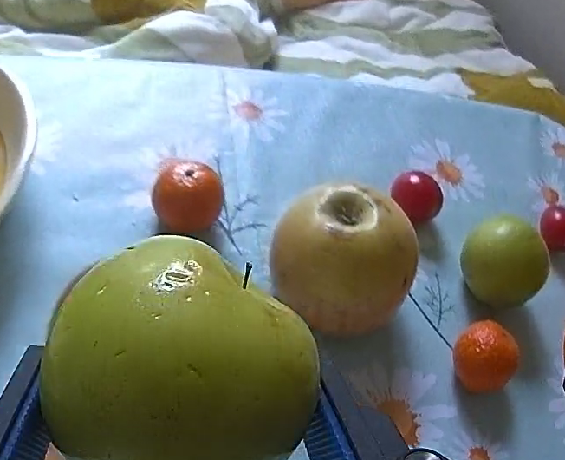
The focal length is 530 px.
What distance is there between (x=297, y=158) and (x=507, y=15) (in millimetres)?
1082

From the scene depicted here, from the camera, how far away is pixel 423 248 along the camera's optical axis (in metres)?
0.315

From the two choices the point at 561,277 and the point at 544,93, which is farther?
the point at 544,93

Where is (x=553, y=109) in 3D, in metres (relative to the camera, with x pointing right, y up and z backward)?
(0.364, 0.152, -0.629)

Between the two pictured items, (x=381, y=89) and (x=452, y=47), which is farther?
(x=452, y=47)

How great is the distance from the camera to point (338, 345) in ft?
0.852

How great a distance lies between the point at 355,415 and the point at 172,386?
0.036 metres

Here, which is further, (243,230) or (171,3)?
(171,3)

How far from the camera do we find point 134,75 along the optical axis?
348 millimetres

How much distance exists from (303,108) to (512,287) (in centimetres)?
18.6

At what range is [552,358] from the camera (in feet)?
0.953

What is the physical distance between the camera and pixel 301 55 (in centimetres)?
76.1

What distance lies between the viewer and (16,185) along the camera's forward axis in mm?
224

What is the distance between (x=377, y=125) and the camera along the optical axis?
1.242 feet

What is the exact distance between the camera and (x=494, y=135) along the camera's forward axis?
1.365 ft

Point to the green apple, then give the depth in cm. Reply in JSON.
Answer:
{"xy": [179, 374], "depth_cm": 8.1}

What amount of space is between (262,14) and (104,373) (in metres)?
0.766

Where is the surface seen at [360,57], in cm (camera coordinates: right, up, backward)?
(12.6, 26.1, -78.9)
